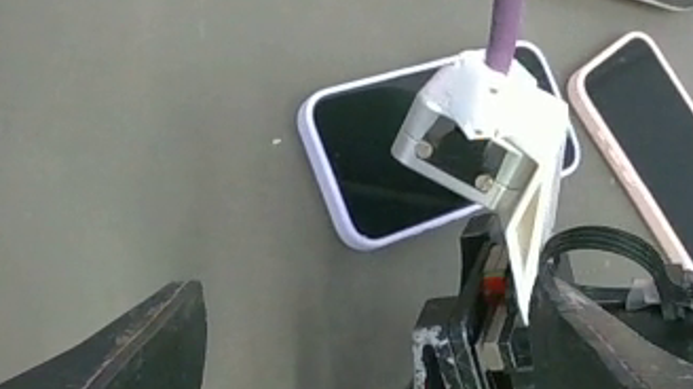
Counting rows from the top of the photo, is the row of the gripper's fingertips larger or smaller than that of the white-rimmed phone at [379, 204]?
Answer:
The row number is larger for the gripper's fingertips.
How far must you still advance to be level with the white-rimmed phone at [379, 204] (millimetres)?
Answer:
Looks like 156 mm.
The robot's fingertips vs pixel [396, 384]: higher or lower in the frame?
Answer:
The robot's fingertips are higher in the frame.
